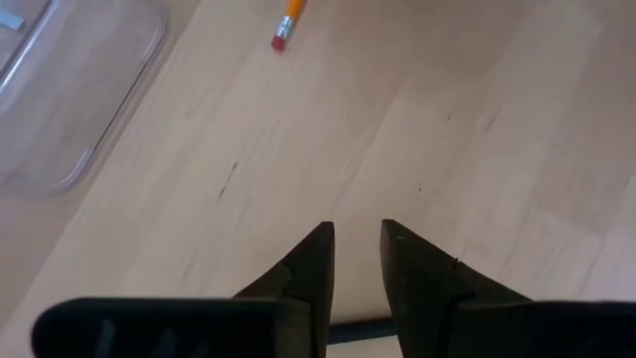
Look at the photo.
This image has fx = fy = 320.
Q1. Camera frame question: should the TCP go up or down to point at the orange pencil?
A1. up

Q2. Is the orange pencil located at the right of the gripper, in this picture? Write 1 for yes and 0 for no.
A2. 0

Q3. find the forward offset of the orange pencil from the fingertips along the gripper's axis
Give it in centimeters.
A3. 12.2

